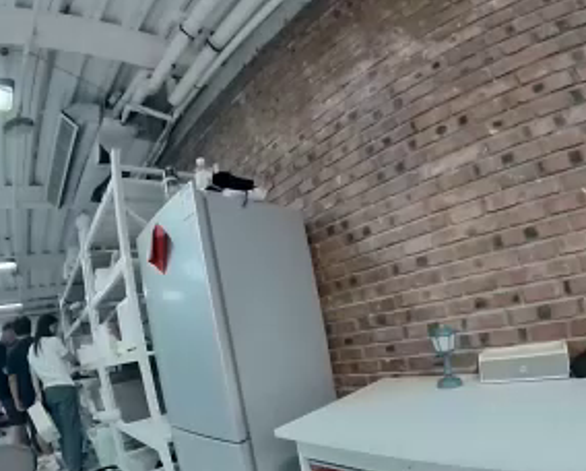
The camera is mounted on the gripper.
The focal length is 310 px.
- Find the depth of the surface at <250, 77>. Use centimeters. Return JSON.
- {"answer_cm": 187.5}
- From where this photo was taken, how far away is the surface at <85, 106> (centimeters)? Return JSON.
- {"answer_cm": 208.4}
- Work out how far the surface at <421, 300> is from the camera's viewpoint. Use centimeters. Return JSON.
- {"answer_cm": 108.5}
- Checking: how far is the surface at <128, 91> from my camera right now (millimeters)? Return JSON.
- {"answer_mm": 2025}
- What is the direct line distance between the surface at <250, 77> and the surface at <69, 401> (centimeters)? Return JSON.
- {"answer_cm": 293.3}
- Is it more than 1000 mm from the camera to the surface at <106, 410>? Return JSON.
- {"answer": true}
